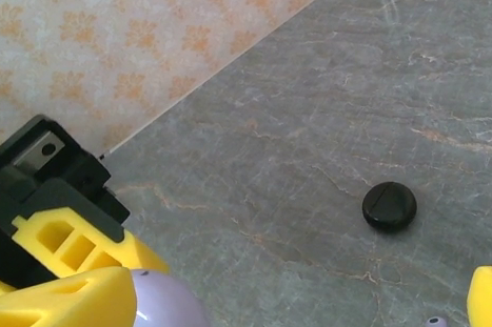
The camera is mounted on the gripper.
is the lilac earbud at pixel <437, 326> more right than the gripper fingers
Yep.

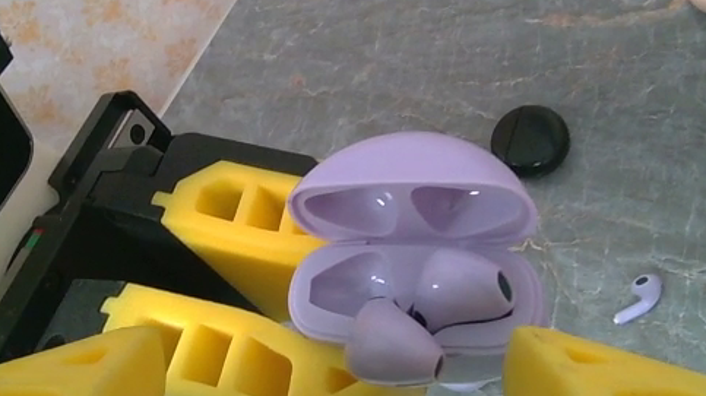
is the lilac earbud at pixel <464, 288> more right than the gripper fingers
Yep.

